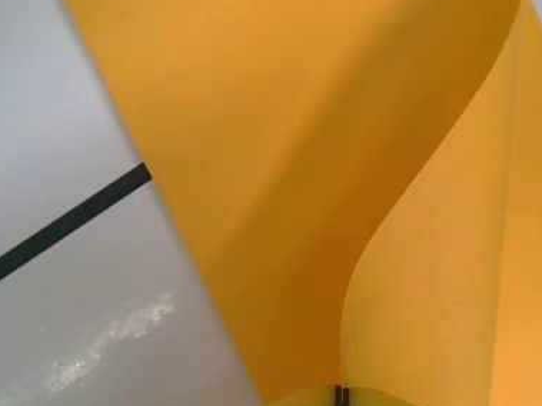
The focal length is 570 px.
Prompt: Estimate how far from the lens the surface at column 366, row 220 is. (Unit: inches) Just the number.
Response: 4.7

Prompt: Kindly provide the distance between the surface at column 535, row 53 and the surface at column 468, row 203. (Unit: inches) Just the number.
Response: 1.6

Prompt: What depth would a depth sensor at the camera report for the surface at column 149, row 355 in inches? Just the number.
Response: 4.6

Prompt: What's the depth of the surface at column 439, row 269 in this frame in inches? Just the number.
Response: 4.5

